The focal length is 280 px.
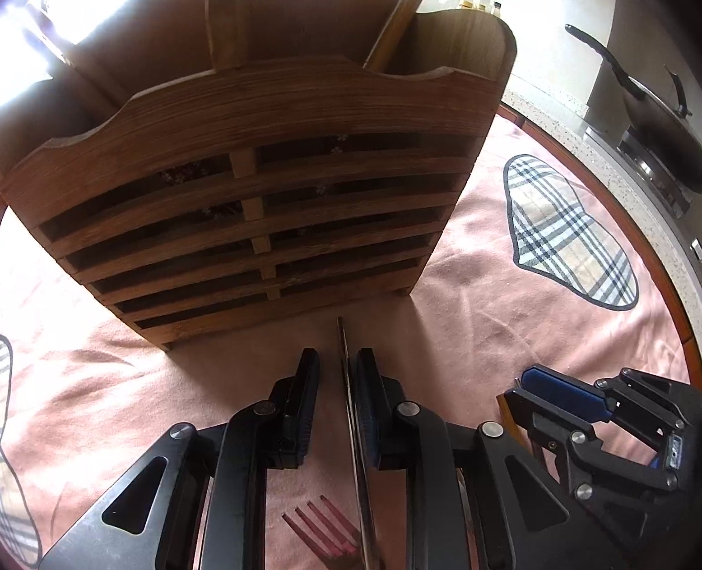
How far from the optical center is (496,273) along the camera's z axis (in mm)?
164

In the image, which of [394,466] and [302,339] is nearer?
[394,466]

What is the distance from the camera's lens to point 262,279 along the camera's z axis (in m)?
0.10

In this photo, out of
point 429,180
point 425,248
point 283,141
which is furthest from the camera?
point 425,248

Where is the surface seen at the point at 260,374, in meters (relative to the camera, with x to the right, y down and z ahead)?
(-0.040, 0.040, 0.117)

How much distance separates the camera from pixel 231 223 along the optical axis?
72 mm

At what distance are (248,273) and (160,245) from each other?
0.04 meters

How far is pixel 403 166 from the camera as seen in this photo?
0.07 meters

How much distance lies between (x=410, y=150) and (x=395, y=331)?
89 mm

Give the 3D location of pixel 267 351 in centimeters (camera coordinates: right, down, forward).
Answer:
(-3.8, 3.1, 12.3)

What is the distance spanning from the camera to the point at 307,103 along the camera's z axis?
0.05 m

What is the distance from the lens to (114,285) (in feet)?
0.23

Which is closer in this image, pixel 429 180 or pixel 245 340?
pixel 429 180

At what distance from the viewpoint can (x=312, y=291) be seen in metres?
0.12

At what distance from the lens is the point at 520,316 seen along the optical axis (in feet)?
0.49

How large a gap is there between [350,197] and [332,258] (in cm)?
2.9

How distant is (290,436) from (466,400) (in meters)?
0.09
